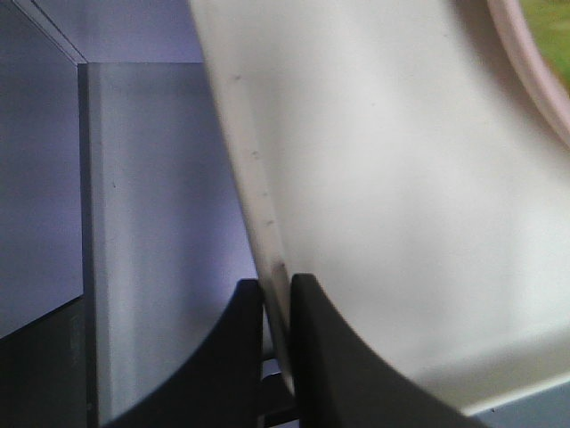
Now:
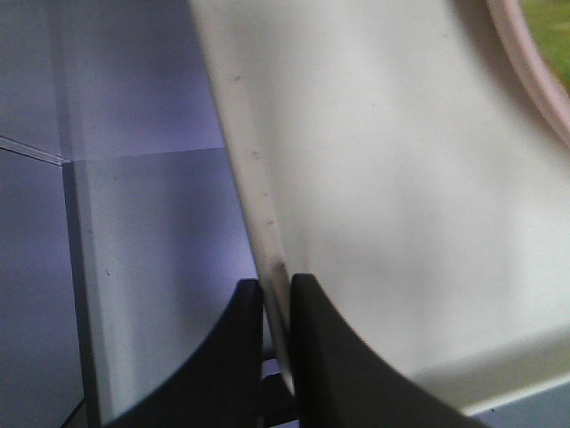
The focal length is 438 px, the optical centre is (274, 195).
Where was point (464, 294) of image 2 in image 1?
out of view
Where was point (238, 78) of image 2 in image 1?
moved
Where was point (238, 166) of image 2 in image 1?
moved
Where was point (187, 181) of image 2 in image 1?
[199, 101]
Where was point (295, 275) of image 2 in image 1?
on the gripper
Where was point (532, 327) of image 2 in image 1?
out of view
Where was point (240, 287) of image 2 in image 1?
on the gripper
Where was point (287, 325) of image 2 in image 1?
on the gripper
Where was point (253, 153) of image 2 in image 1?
moved
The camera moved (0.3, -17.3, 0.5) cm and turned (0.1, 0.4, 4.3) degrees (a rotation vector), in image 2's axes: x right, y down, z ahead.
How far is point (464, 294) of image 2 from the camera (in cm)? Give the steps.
Match in image 1: out of view, so can't triangulate
Depth by eye ≈ 14.3 cm
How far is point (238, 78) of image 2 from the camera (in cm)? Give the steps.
Match in image 1: it moved, so can't triangulate
Depth by eye ≈ 13.4 cm
